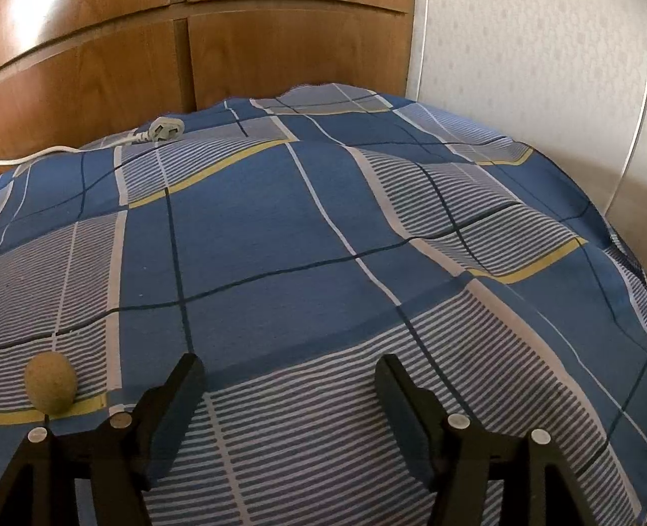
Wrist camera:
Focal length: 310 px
- The point at column 129, row 346 is how far from the point at column 230, row 120? [cm] A rough figure will do.
- About 30 centimeters.
- Is the point at column 230, row 120 or is the point at column 198, row 347 the farther one from the camera?
- The point at column 230, row 120.
- Distance, the point at column 177, row 290 to the point at column 78, row 163? [cm] A rough figure will do.
- About 20 centimeters.
